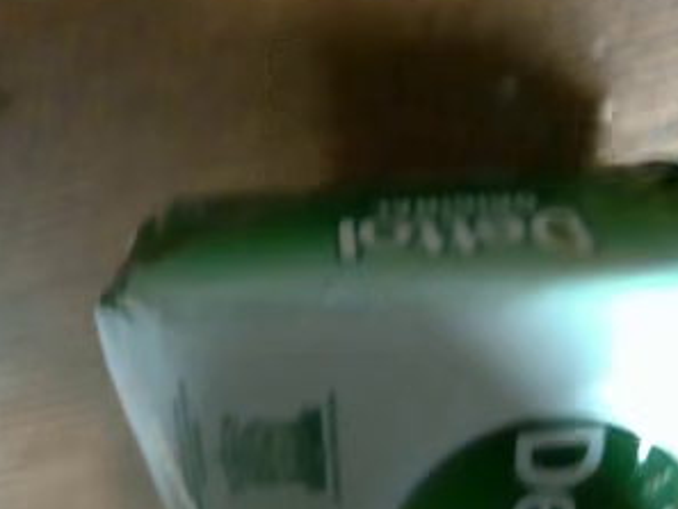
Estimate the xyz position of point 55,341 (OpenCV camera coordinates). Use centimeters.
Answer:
(-3.9, 1.2, 10.5)

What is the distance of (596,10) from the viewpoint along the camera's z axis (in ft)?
0.252

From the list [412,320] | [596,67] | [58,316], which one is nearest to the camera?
[412,320]

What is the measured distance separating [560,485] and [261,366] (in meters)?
0.027

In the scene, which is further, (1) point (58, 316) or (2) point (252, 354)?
(1) point (58, 316)

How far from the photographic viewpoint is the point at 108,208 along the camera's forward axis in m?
0.094

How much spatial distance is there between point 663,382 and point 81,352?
0.258 feet

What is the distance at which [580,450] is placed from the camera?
0.058 meters

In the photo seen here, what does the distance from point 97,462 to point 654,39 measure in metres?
0.097

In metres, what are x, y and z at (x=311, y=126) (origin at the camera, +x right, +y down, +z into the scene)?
(-0.003, -0.015, 0.086)

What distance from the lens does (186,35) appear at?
0.272 ft

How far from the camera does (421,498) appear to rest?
0.061 meters

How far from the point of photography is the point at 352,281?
0.177 feet

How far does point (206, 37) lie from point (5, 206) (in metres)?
0.035

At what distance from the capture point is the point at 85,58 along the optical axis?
8.5cm

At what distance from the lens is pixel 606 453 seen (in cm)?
5.8

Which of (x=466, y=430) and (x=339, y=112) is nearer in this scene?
(x=466, y=430)

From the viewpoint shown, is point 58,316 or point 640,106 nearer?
point 640,106

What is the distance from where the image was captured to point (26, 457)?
116 mm

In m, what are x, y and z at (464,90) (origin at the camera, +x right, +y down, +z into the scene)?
(0.014, -0.018, 0.082)

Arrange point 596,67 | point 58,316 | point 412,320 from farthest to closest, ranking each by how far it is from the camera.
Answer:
point 58,316, point 596,67, point 412,320

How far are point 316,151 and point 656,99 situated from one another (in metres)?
0.039

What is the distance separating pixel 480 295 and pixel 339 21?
0.133ft
